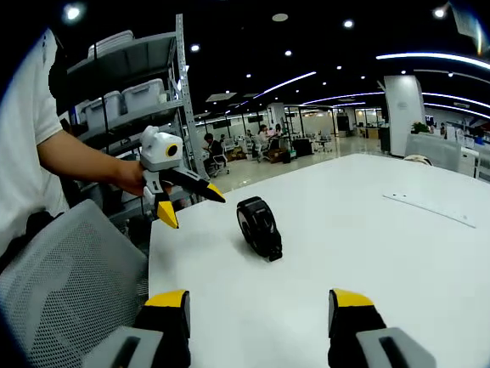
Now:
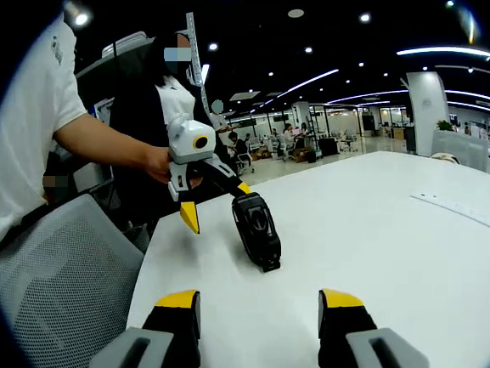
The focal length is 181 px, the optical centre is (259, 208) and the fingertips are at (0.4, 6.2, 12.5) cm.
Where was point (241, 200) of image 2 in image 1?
[248, 204]
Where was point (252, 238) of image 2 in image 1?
[259, 234]
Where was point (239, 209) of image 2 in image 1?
[247, 211]
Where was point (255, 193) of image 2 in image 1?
[257, 197]
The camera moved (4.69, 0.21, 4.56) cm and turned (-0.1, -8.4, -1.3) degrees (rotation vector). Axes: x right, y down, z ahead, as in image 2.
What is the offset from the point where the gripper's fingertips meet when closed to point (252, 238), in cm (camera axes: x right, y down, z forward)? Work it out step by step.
In image 1: (259, 234)
Lens distortion: small
With the camera's turn undone = (259, 234) rotated by (0.1, 8.4, 1.3) degrees = (285, 234)
Disparity in x = 285 − 252 = 33 px
Pixels from centre = 285 − 259 = 26 px
Depth = (focal length × move right − pixels from centre × move ahead) ÷ disparity = (181 × 4.69 − 26 × 4.56) ÷ 33 = (848.89 − 118.56) ÷ 33 = 730.33 ÷ 33 = 22.1 cm
Right of the camera = (x − centre x) × depth ÷ focal length = (252 − 259) × 22.1 ÷ 181 = -0.9 cm
Down from the camera = (y − centre y) × depth ÷ focal length = (238 − 208) × 22.1 ÷ 181 = 3.7 cm
From the fingertips = (right, down, depth) − fingertips = (-0.9, 3.7, 22.1) − (0.4, 6.2, 12.5) = (-1.3, -2.5, 9.6) cm
Between the fingers? no
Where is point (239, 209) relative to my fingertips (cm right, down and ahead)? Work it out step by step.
In image 1: (247, 211)
Lens distortion: small
With the camera's turn undone = (247, 211) rotated by (0.1, 8.4, 1.3) degrees = (274, 211)
Disparity in x = 274 − 239 = 35 px
Pixels from centre = 274 − 259 = 15 px
Depth = (focal length × move right − pixels from centre × move ahead) ÷ disparity = (181 × 4.69 − 15 × 4.56) ÷ 35 = (848.89 − 68.4) ÷ 35 = 780.49 ÷ 35 = 22.3 cm
Right of the camera = (x − centre x) × depth ÷ focal length = (239 − 259) × 22.3 ÷ 181 = -2.5 cm
Down from the camera = (y − centre y) × depth ÷ focal length = (209 − 208) × 22.3 ÷ 181 = 0.1 cm
From the fingertips = (right, down, depth) − fingertips = (-2.5, 0.1, 22.3) − (0.4, 6.2, 12.5) = (-2.9, -6.1, 9.8) cm
Between the fingers? no
